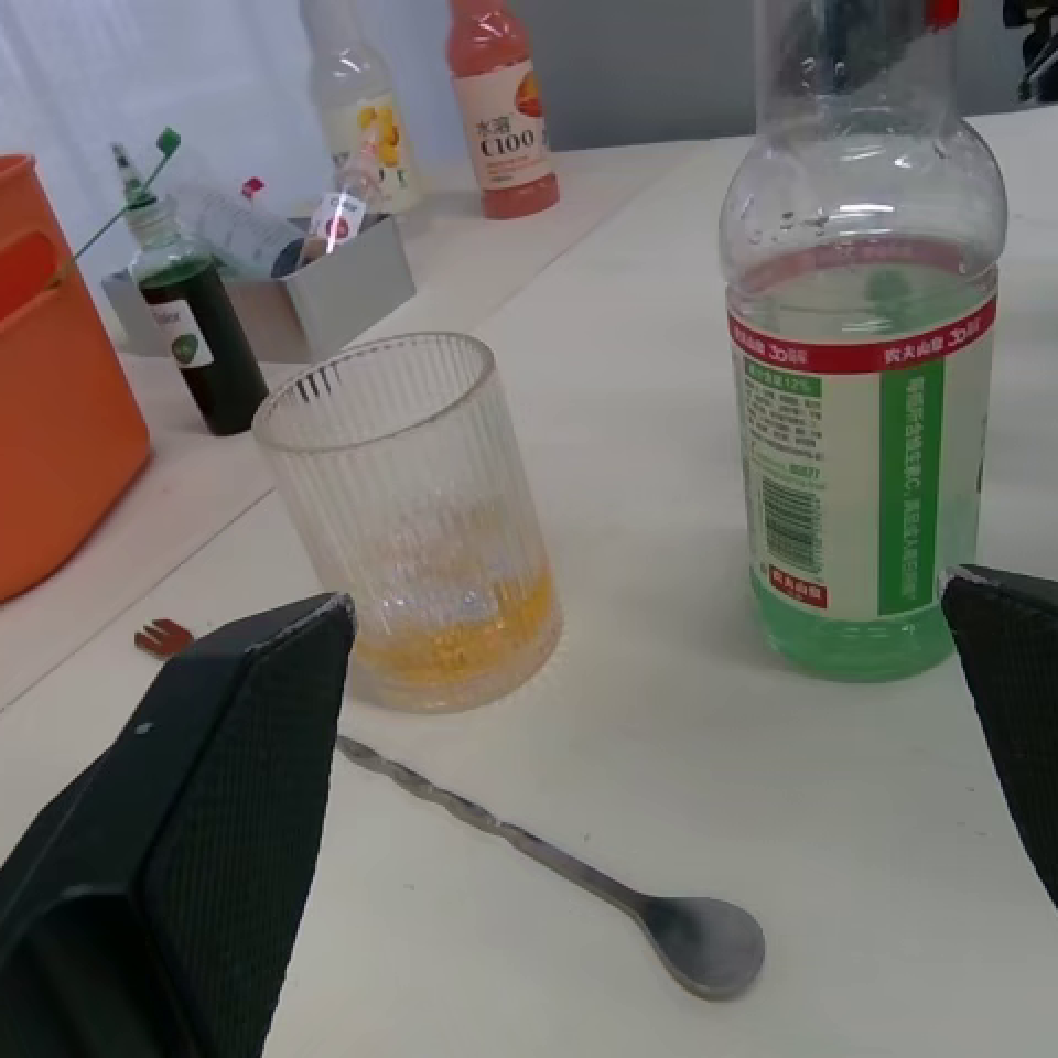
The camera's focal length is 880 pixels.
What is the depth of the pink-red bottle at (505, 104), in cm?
65.7
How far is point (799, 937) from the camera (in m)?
0.184
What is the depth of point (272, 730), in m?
0.076
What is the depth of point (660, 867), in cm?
20.5
